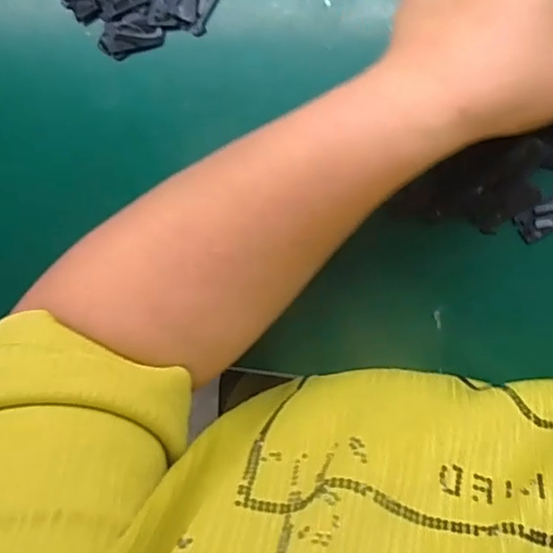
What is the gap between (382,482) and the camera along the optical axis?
0.205 meters

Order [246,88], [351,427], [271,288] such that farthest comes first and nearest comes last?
[246,88], [271,288], [351,427]

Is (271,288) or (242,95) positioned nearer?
(271,288)

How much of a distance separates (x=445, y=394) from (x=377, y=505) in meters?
0.061

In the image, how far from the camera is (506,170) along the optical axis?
1.032ft

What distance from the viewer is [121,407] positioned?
0.242m

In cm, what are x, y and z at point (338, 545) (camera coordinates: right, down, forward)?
(1.9, 7.9, 18.6)

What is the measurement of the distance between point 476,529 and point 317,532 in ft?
0.183

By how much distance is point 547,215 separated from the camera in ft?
1.028

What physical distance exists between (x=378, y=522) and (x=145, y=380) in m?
0.108

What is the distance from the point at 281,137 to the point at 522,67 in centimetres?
10.0

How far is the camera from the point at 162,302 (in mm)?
259

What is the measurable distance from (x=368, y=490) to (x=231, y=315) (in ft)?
0.334

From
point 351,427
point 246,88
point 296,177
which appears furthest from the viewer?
point 246,88

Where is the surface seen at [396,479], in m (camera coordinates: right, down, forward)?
(0.040, 0.067, 0.208)

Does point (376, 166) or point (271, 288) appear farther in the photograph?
point (271, 288)

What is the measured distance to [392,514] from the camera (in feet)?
0.664

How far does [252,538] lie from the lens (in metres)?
0.198

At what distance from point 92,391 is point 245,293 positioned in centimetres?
7.3

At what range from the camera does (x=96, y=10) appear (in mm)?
352

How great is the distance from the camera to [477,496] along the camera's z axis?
0.698 feet

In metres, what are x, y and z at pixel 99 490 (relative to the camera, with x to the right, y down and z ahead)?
(-0.058, 0.071, 0.213)

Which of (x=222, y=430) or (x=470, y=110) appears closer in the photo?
(x=470, y=110)
